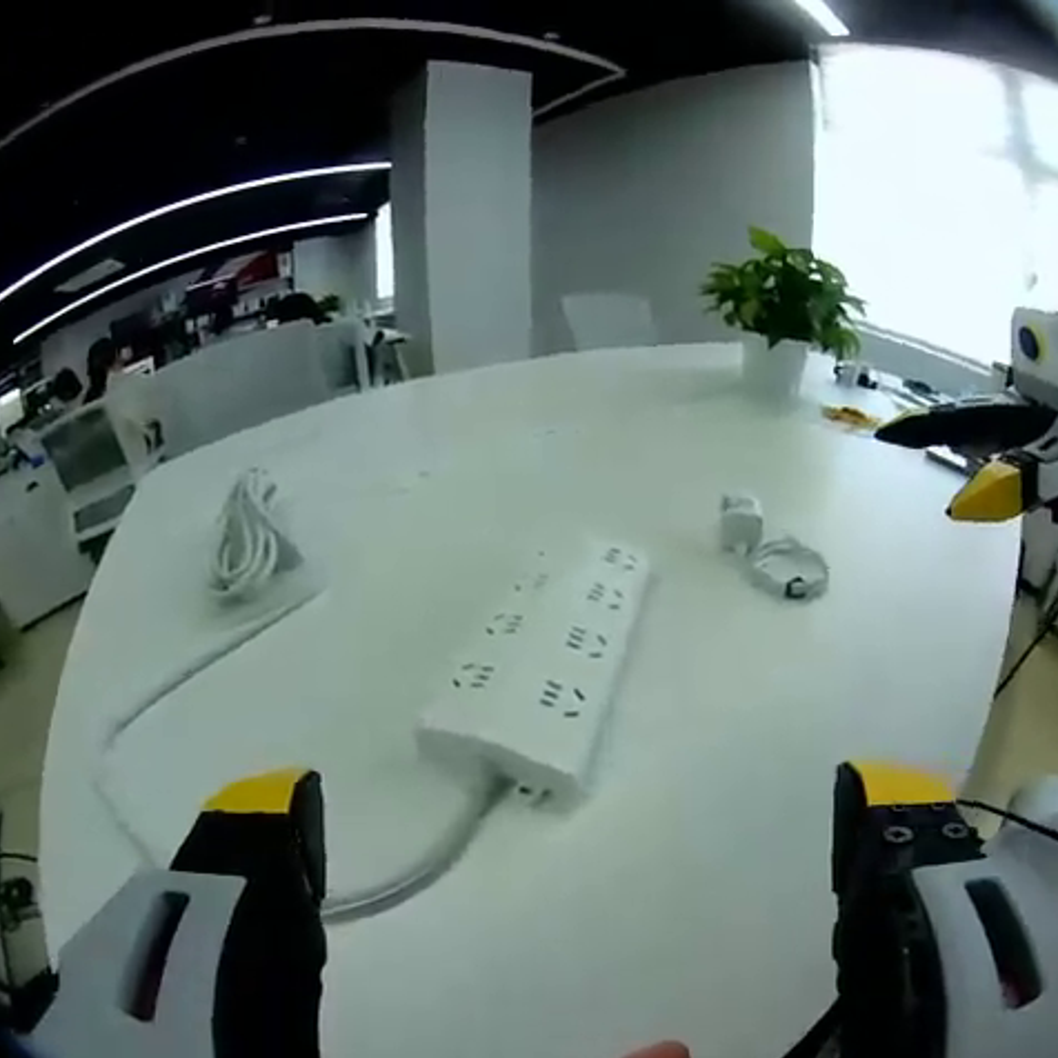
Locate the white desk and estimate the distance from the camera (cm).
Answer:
(414,476), 54.1 centimetres
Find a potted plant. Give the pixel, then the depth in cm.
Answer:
(785,301), 74.8 centimetres
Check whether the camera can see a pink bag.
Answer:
Nope.
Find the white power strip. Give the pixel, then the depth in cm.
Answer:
(543,661), 25.4 centimetres
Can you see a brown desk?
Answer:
Nope.
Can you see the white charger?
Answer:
Yep.
